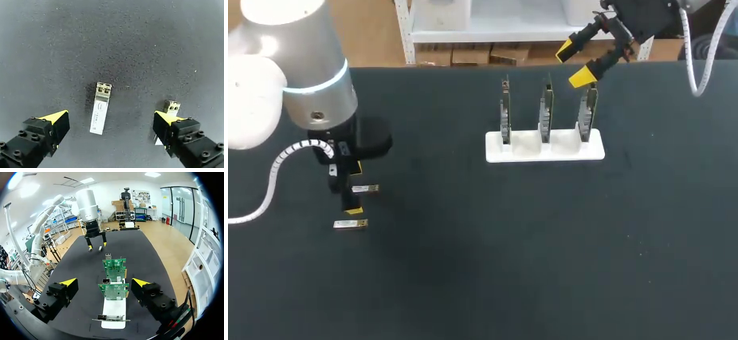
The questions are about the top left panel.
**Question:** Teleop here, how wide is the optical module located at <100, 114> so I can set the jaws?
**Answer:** 1.5 centimetres

